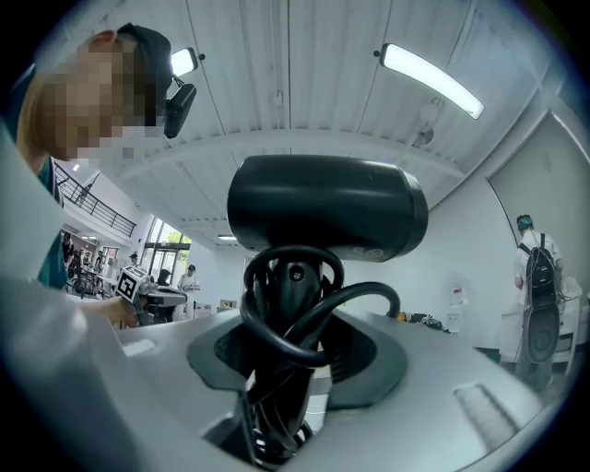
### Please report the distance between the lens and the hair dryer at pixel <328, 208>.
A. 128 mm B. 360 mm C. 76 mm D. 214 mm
C. 76 mm

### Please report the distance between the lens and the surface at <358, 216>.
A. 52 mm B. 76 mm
B. 76 mm

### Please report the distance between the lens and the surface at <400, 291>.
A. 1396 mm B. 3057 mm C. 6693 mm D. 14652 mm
B. 3057 mm

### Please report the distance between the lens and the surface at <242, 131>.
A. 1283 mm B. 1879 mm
A. 1283 mm

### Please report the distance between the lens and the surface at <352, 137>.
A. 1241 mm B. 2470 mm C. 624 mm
A. 1241 mm

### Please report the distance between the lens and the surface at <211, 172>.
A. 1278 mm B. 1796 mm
B. 1796 mm

